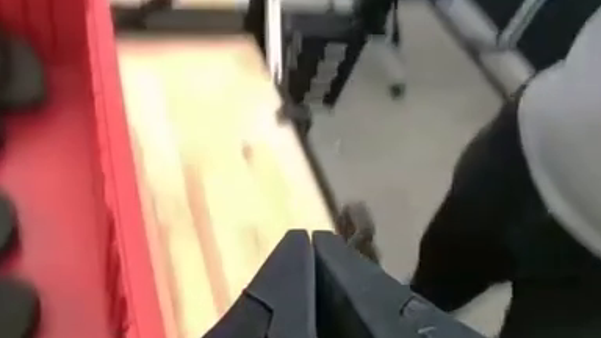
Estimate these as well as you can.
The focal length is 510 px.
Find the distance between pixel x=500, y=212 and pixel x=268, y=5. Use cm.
about 51.3 centimeters
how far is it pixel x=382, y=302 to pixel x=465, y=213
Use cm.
about 91.1 centimeters
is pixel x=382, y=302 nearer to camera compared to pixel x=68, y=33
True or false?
true
